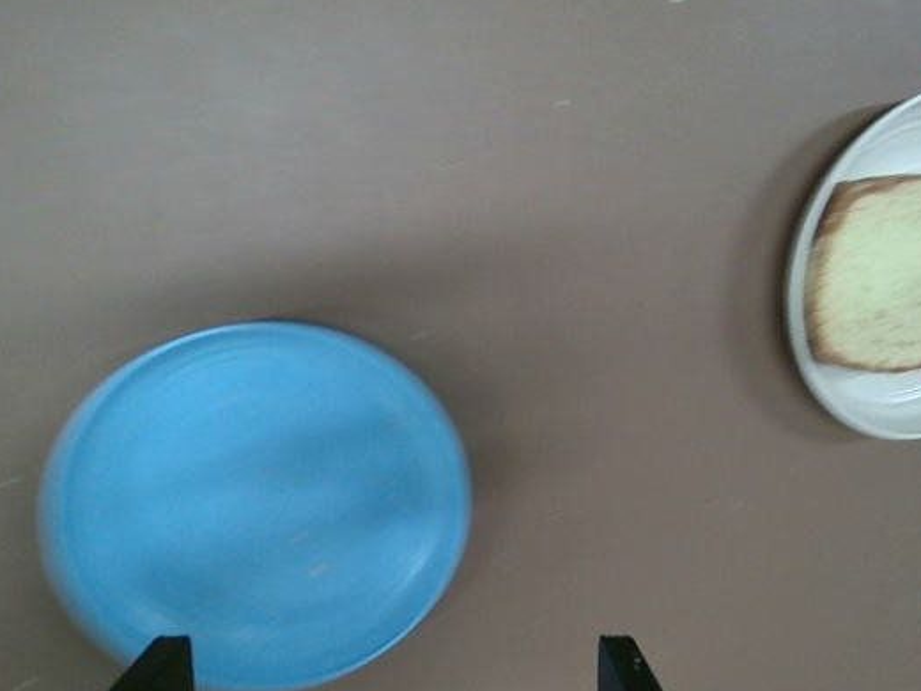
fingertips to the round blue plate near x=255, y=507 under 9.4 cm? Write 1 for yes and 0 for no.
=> 0
